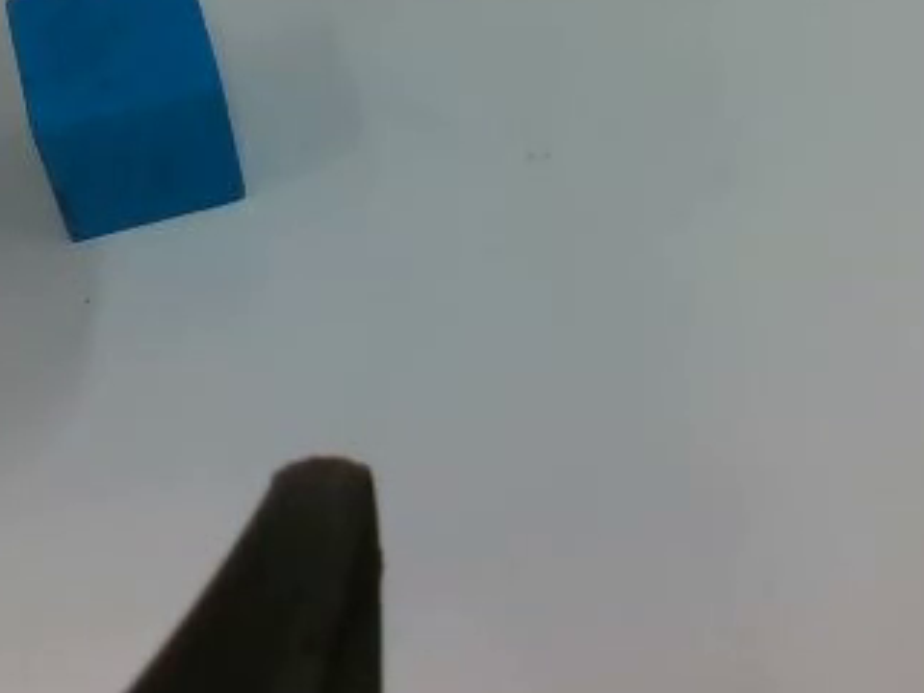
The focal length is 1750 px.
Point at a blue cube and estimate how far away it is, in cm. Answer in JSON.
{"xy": [116, 62], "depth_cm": 44.9}
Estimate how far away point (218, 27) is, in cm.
52.2
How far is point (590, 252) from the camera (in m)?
0.47
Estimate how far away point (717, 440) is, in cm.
42.9
